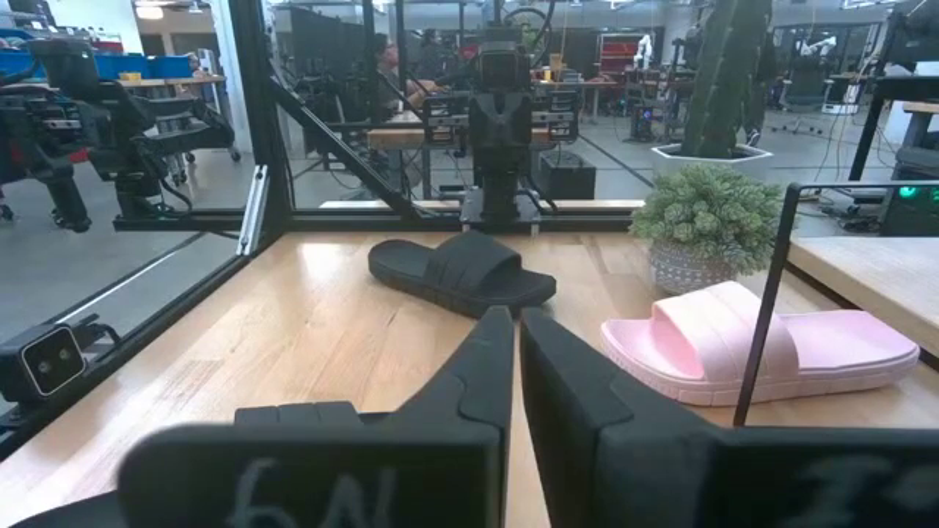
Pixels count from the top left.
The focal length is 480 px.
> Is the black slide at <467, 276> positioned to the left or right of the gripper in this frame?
left
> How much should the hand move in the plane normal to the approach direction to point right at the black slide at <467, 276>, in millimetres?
left: 12 millimetres, down: 134 millimetres
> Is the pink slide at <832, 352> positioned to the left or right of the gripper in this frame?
right
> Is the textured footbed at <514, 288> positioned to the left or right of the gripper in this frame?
right
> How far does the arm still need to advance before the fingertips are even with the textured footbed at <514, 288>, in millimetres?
around 363 millimetres
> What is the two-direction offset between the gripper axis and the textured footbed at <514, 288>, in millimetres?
right: 38 millimetres, down: 146 millimetres
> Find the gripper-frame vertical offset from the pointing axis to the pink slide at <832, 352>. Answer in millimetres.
down: 149 millimetres
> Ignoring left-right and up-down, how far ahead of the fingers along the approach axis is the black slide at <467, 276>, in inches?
around 14.3 inches
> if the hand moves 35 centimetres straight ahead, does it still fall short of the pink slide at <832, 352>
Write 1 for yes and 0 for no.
0
